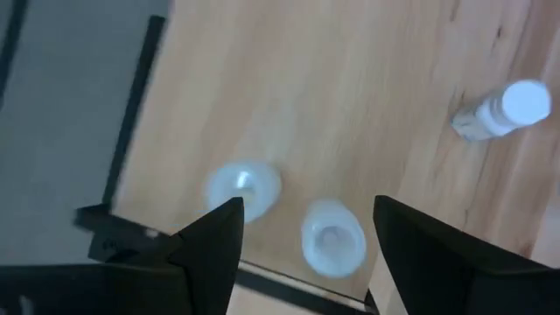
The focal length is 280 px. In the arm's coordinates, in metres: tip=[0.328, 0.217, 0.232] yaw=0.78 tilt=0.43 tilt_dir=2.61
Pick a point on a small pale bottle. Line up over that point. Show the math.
Small pale bottle: pixel (514, 106)
Spot straight below the gripper: (313, 196)
Error right in the image ~ 0.174 m
Error up in the image ~ 0.075 m
Image right, in the arm's axes = (cos(yaw), sin(yaw)) = (cos(0.78), sin(0.78)) = (0.711, 0.703)
Image up, in the arm's axes = (-sin(yaw), cos(yaw)) = (-0.703, 0.711)
Move = error right * image right + error up * image up = 0.174 * (0.711, 0.703) + 0.075 * (-0.703, 0.711) = (0.071, 0.176) m
Target = tip + move = (0.328, 0.217) + (0.071, 0.176) = (0.399, 0.393) m
Distance to move = sqrt(0.071**2 + 0.176**2) = 0.190 m
Lined up before moving (within 0.02 m)? 0.190 >= 0.02, so no
